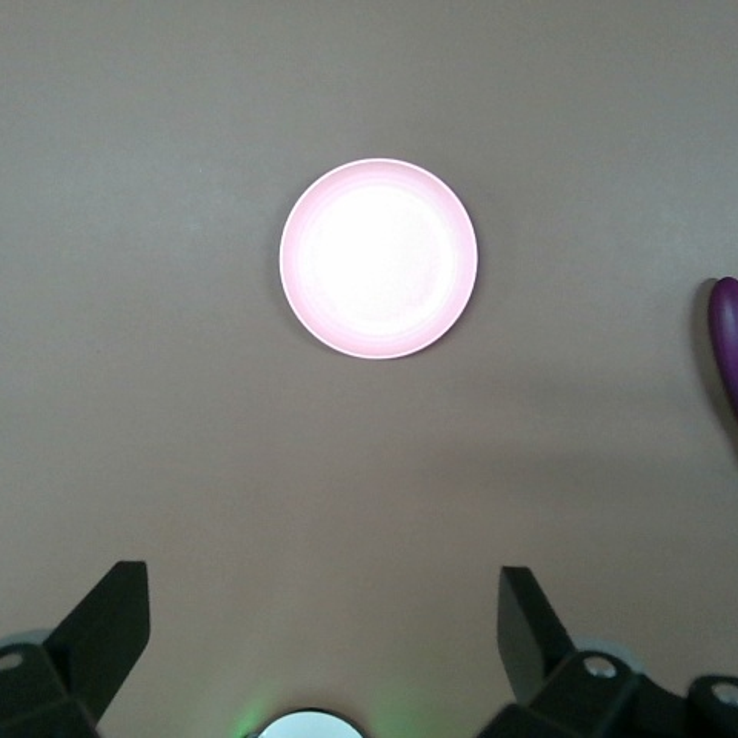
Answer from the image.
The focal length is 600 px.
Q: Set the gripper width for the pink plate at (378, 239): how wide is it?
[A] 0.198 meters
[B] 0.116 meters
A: A
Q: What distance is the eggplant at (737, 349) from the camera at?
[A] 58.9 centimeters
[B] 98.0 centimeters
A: A
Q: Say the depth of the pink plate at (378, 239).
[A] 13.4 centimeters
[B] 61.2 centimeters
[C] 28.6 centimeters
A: B
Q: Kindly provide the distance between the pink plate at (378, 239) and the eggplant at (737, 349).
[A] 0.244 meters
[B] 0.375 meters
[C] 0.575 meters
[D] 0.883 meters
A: B
